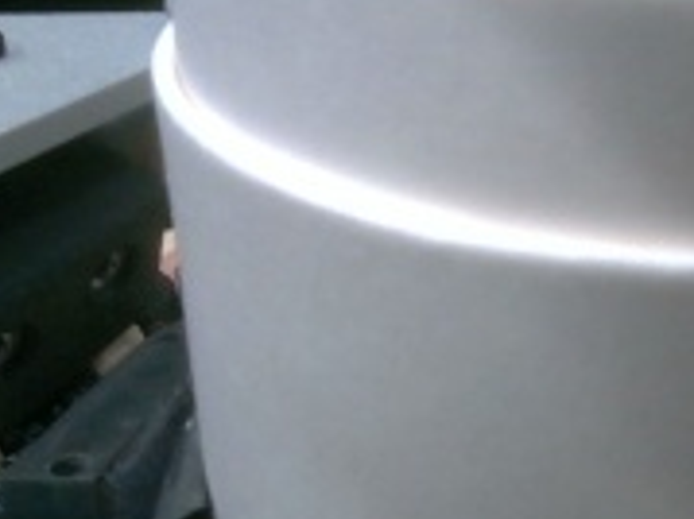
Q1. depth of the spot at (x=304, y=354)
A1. 49 millimetres

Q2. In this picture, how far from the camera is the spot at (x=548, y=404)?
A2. 42 millimetres

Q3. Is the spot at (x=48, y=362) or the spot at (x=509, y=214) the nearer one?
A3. The spot at (x=509, y=214)

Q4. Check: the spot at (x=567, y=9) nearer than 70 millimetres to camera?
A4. Yes

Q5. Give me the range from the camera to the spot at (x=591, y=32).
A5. 35 millimetres

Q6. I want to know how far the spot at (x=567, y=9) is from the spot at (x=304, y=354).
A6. 24 millimetres

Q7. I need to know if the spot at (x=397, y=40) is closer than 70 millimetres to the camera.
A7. Yes

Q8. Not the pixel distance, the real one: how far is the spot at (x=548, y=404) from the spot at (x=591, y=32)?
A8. 18 millimetres

